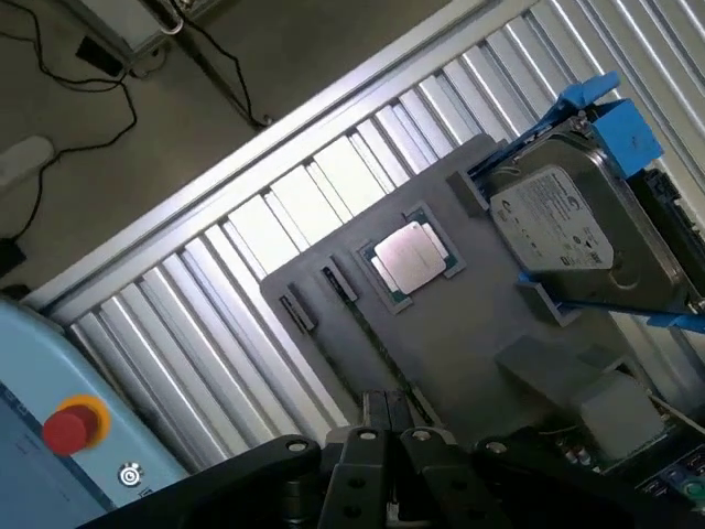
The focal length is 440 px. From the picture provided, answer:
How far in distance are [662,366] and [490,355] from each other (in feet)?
0.449

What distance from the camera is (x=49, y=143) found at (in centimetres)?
119.0

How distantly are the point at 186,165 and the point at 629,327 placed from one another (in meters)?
1.130

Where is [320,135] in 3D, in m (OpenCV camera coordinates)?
(-0.024, -0.103, 0.331)

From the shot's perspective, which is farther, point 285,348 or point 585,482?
point 285,348

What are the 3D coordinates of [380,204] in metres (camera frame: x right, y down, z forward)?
(0.022, -0.049, 0.324)

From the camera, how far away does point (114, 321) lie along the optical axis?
336 millimetres

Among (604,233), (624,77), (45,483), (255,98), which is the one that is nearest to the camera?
(604,233)

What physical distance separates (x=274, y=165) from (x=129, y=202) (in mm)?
1025

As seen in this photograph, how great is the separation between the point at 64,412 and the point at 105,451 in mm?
41

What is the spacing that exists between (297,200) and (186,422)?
0.635 feet

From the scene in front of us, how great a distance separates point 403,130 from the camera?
1.084 ft

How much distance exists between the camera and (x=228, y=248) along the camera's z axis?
33.4 centimetres

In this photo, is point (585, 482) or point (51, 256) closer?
point (585, 482)

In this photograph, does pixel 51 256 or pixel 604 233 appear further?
pixel 51 256

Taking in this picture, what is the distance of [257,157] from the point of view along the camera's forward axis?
33.1 centimetres

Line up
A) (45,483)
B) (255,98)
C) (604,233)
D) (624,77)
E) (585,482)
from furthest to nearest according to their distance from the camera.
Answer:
(255,98) > (624,77) > (45,483) > (604,233) > (585,482)

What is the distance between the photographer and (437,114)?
0.330 m

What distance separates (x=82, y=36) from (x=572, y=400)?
4.909 feet

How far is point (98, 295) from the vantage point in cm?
33.5

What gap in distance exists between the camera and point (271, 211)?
334 millimetres

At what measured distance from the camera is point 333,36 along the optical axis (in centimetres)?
114.5

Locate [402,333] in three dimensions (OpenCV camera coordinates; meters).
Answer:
(0.038, 0.047, 0.323)
